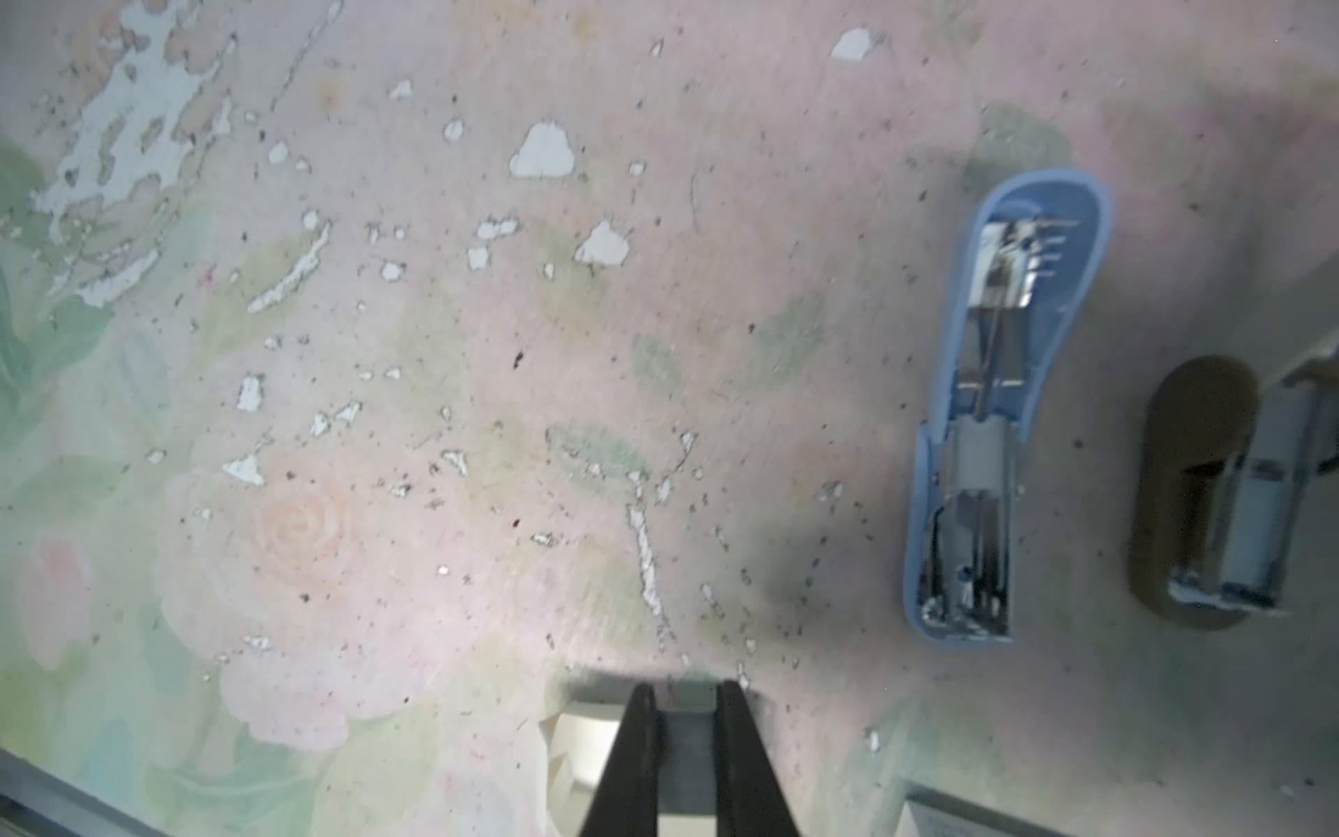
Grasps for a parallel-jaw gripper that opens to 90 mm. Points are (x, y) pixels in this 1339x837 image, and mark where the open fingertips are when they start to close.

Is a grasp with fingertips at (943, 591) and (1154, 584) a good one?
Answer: No

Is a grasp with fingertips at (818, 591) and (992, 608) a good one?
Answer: No

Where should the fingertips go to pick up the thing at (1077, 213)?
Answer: [[878, 441], [1050, 448]]

